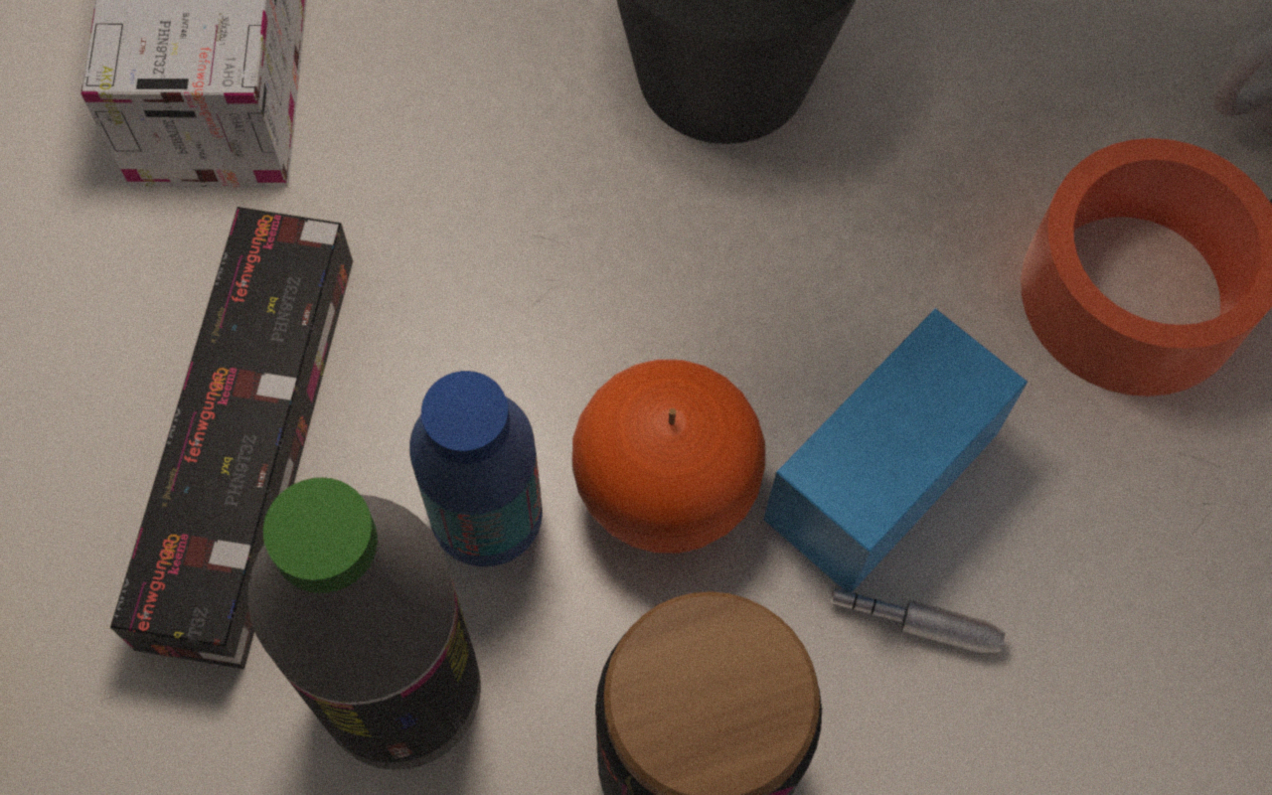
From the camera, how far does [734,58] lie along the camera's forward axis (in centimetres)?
64.6

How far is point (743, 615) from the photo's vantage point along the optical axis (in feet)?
1.74

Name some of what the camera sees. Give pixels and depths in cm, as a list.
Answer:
- box [235, 437]: 63.3 cm
- plug [929, 621]: 63.2 cm

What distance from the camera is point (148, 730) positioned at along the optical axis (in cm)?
62.3

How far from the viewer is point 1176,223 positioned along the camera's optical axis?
2.331ft

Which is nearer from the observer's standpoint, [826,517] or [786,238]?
[826,517]

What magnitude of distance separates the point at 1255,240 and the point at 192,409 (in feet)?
1.42

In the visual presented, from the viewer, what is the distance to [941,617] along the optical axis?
0.63 meters

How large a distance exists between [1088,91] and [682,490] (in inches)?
11.66

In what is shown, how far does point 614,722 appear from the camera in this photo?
51.5 cm

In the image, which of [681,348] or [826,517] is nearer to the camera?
[826,517]

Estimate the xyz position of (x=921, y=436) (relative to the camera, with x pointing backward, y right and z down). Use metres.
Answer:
(-0.615, 0.108, 0.015)

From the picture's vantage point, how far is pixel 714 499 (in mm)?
603

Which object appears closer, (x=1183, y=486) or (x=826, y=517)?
(x=826, y=517)

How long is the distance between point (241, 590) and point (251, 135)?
0.19 meters

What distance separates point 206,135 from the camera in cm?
67.9

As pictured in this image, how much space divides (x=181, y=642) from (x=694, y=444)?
205 millimetres

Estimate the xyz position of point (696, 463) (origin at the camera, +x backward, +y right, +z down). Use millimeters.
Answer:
(-599, 22, 24)
